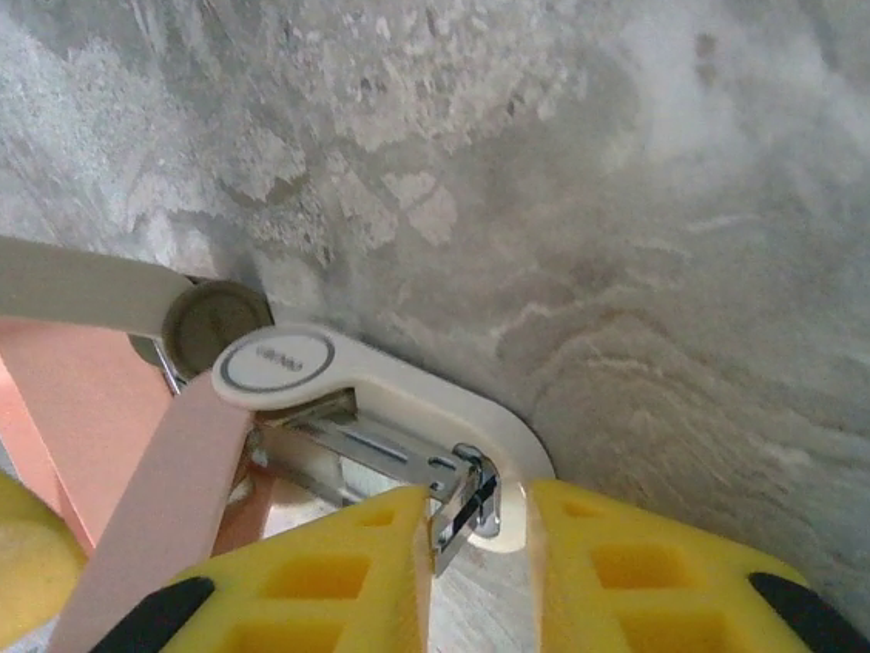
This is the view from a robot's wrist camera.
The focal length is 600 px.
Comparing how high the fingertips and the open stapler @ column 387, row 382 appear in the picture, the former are lower.
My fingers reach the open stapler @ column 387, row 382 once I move 2 centimeters to the left, 1 centimeter up and 2 centimeters forward.
